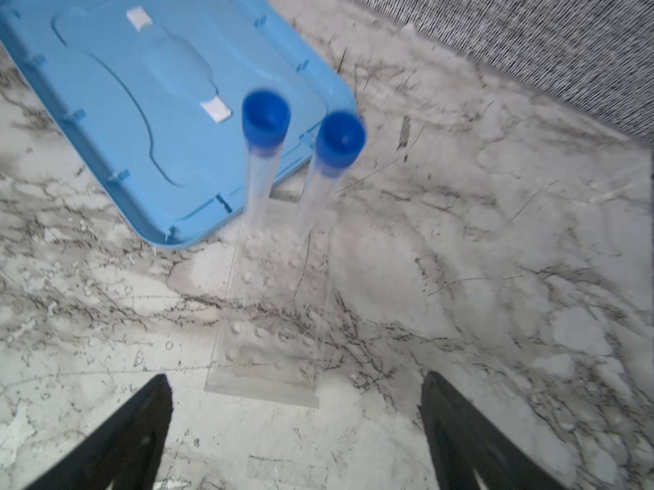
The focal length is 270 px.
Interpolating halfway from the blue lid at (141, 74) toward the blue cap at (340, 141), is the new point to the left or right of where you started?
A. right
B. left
A
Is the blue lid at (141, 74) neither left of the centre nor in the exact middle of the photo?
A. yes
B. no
B
